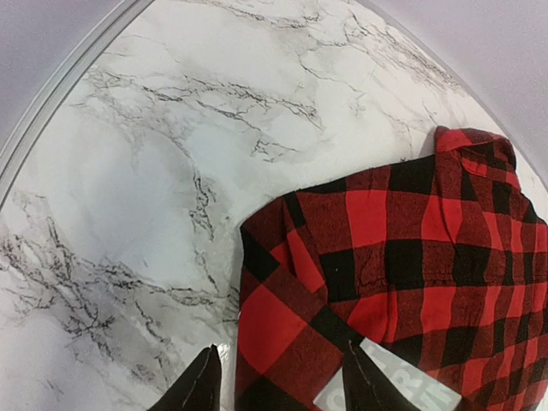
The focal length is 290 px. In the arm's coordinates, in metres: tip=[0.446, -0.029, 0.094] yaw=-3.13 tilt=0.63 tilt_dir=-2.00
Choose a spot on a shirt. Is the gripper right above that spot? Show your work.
Shirt: at (368, 231)
Going straight down, the gripper lands at: (248, 319)
Offset right in the picture ≈ 0.088 m
Offset up in the picture ≈ 0.051 m
Picture right, in the arm's axes = (cos(yaw), sin(yaw)) = (cos(-3.13), sin(-3.13)) = (-1.000, -0.012)
Picture up, in the arm's axes = (-sin(yaw), cos(yaw)) = (0.012, -1.000)
Move = offset right × picture right + offset up × picture up = 0.088 × (-1.000, -0.012) + 0.051 × (0.012, -1.000) = (-0.087, -0.052) m
Goal = tip + move = (0.446, -0.029) + (-0.087, -0.052) = (0.359, -0.081) m
Distance to move = √((-0.087)² + (-0.052)²) = 0.101 m
Lined up (within 0.02 m)? 0.101 ≥ 0.02, so no
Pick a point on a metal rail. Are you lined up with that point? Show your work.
Metal rail: at (51, 94)
Going straight down, the gripper lands at: (248, 319)
Offset right in the picture ≈ -0.144 m
Offset up in the picture ≈ 0.147 m
Picture right, in the arm's axes = (cos(yaw), sin(yaw)) = (cos(-3.13), sin(-3.13)) = (-1.000, -0.012)
Picture up, in the arm's axes = (-sin(yaw), cos(yaw)) = (0.012, -1.000)
Move = offset right × picture right + offset up × picture up = -0.144 × (-1.000, -0.012) + 0.147 × (0.012, -1.000) = (0.146, -0.145) m
Goal = tip + move = (0.446, -0.029) + (0.146, -0.145) = (0.592, -0.174) m
Distance to move = √(0.146² + (-0.145)²) = 0.206 m
Lined up (within 0.02 m)? 0.206 ≥ 0.02, so no
